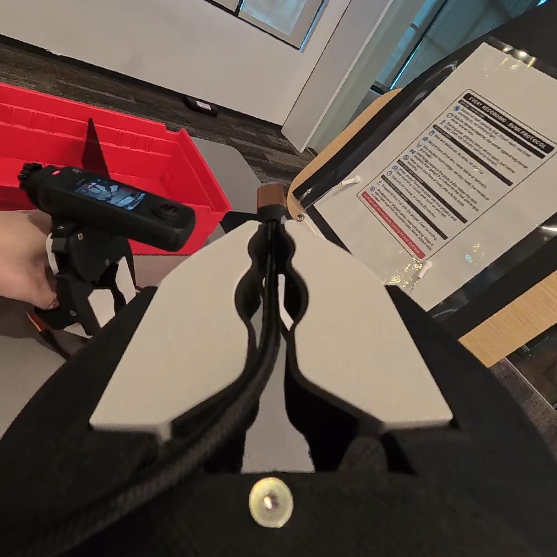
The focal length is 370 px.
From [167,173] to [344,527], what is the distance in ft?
2.125

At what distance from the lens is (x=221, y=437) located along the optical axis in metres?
0.072

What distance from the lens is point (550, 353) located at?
9.778 feet

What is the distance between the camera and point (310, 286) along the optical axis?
3.79 inches

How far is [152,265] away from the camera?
19.63 inches

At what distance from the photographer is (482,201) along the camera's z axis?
0.390 m

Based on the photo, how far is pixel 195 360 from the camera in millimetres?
77

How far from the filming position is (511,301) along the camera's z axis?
14.32 inches

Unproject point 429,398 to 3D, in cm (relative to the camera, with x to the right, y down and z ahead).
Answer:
(2.8, 2.2, 7.1)

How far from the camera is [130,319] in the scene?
0.284 feet

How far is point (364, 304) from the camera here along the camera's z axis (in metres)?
0.091

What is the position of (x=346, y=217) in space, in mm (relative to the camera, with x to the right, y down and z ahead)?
(88, -82, 475)

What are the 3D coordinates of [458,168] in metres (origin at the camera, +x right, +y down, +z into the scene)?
(0.204, -0.127, 0.410)
